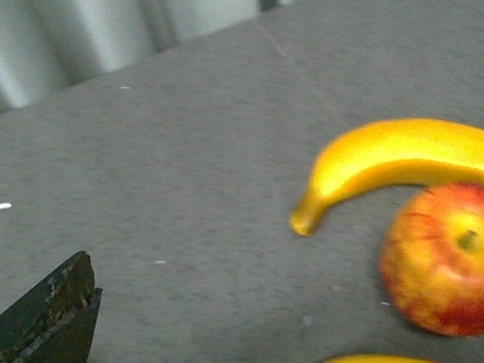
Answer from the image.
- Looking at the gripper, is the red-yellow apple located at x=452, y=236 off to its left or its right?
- right
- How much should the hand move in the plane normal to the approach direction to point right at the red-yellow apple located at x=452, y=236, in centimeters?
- 8.6 centimeters right, then 7.2 centimeters down
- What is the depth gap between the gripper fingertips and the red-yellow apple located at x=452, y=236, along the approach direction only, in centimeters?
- approximately 9.4 centimeters
